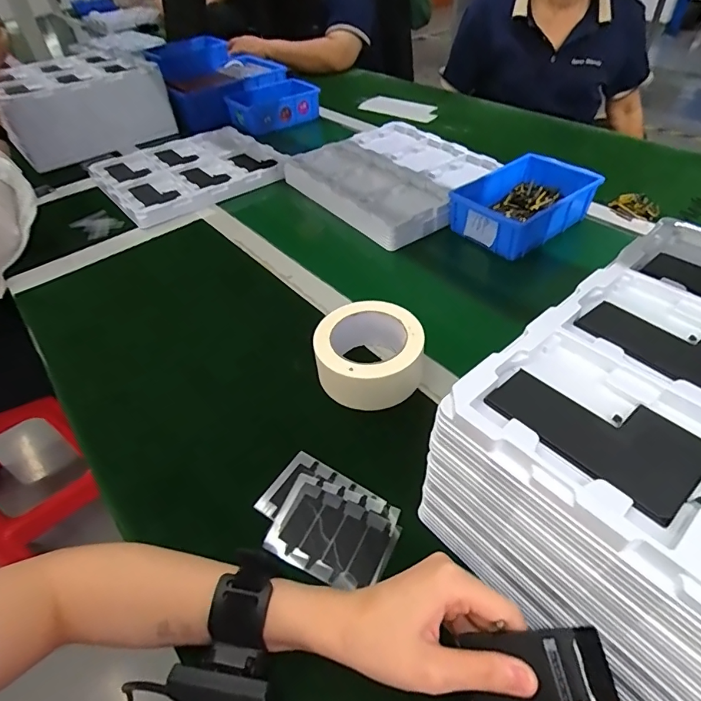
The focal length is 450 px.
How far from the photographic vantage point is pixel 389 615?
25.2cm

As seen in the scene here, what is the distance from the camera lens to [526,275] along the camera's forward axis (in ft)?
2.099

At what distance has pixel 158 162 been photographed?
932 millimetres

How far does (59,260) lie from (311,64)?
97.9 centimetres

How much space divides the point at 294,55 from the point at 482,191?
3.036 feet

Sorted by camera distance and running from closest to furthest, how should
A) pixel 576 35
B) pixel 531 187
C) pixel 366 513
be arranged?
1. pixel 366 513
2. pixel 531 187
3. pixel 576 35

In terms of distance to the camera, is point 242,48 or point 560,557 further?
point 242,48

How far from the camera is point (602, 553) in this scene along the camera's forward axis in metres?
0.220

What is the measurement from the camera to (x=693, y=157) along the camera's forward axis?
29.01 inches

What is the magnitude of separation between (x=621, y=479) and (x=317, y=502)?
0.232m

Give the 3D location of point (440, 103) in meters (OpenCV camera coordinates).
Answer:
(0.212, -0.578, 1.046)

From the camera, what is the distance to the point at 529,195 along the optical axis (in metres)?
0.703

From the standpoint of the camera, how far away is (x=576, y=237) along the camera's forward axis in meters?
0.661

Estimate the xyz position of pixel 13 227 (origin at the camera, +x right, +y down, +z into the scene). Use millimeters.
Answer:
(-509, -186, 676)

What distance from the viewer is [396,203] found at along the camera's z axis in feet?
2.261

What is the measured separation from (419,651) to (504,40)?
1243mm

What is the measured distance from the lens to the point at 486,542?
0.985ft

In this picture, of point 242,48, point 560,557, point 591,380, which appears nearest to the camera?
point 560,557

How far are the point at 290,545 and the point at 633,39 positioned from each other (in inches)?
53.14

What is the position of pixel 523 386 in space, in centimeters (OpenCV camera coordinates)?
(10.8, 2.3, 27.9)

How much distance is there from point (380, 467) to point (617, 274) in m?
0.460

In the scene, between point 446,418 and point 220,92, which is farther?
point 220,92

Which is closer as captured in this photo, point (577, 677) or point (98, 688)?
point (577, 677)
